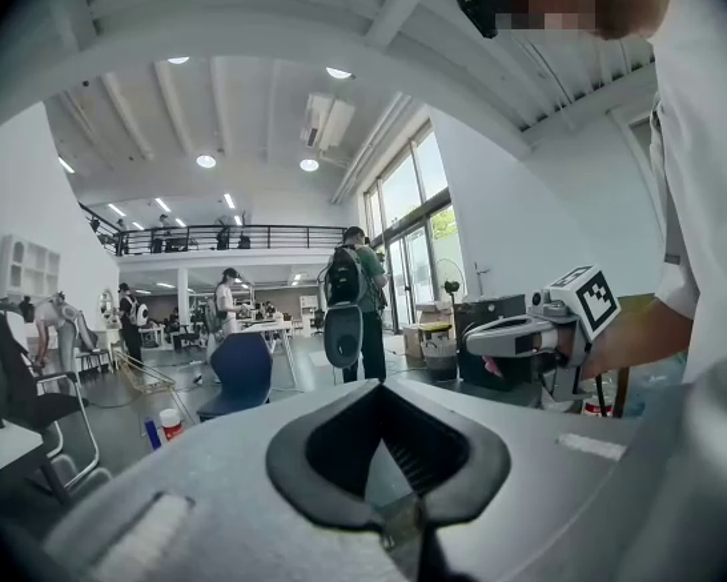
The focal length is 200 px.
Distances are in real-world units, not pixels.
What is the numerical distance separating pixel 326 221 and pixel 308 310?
128.76 inches

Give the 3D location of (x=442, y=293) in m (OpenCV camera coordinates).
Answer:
(1.460, 0.056, 3.529)

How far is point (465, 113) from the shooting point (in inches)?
45.33

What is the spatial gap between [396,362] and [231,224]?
648.4 centimetres

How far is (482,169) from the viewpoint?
6.979 ft

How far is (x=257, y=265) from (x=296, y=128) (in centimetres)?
411.2

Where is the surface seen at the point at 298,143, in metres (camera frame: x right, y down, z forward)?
(-1.914, -4.231, 4.830)

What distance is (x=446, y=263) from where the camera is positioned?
3.364m

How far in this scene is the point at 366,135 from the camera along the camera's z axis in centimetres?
448.4

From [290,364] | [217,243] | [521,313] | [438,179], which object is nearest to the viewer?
[521,313]

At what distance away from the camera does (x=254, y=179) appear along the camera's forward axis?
5.522 metres

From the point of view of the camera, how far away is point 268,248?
5852 millimetres

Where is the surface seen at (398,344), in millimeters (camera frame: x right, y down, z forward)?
(718, 1101, 4012)

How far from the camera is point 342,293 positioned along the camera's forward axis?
4.951ft

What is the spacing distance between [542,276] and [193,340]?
710.0cm

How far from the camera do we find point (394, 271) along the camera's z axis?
5.029m

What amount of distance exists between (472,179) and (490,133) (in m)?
1.038

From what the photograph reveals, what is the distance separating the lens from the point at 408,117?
129.06 inches

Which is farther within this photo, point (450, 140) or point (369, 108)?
point (369, 108)

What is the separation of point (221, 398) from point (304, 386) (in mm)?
1331

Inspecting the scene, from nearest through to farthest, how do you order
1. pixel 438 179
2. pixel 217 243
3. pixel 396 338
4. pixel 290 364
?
pixel 290 364, pixel 438 179, pixel 396 338, pixel 217 243

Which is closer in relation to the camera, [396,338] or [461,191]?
[461,191]

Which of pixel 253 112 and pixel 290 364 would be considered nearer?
pixel 290 364
